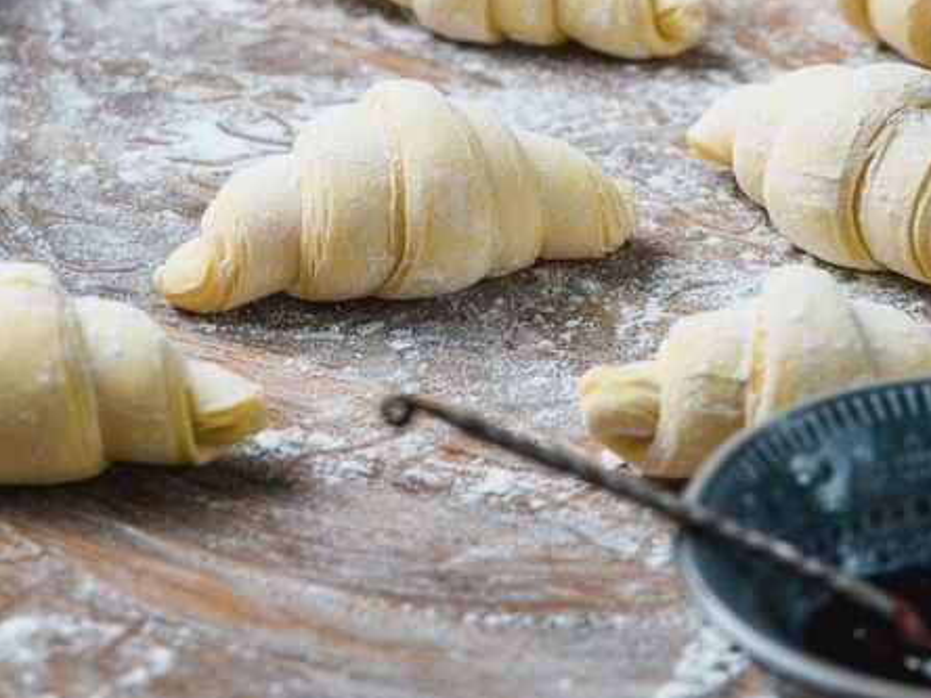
Q1. Next, the distance between the raw croissant at [397, 206] and the point at [328, 252]. Measure in metres.
A1. 0.019

Q2. Where along the depth axis is the raw croissant at [397, 206], counting from the camera? Measure in metres.
A2. 0.629

Q3. What depth does the camera see the point at [797, 493] at? Measure in metres.
A3. 0.517

Q4. Tell me the distance from the viewpoint to the point at [479, 206]. Measure in metres.
A4. 0.631

Q5. Distance of the point at [669, 114] from the lens? Measure in metres.
A5. 0.725

Q6. how far away is the point at [328, 252] from the camera in this shot
Measure in metres.
A6. 0.626

